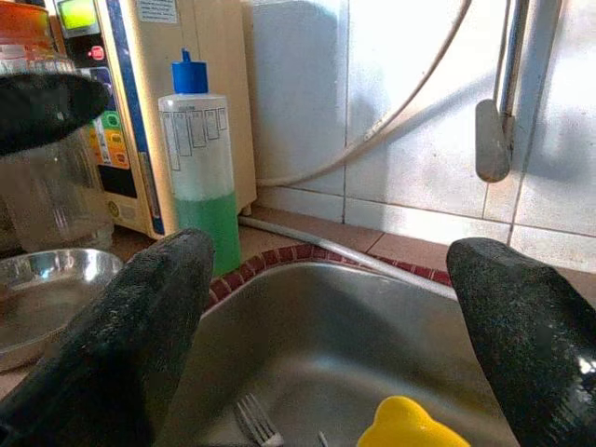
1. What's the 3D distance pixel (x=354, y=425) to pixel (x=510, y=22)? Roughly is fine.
Somewhere around 390 mm.
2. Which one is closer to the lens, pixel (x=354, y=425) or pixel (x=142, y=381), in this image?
Should be pixel (x=142, y=381).
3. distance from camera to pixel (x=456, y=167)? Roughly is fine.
Approximately 387 mm.
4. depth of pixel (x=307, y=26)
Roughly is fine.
Looks like 425 mm.
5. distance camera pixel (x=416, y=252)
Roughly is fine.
I'd estimate 409 mm.
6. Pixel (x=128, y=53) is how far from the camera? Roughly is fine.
It's 328 mm away.
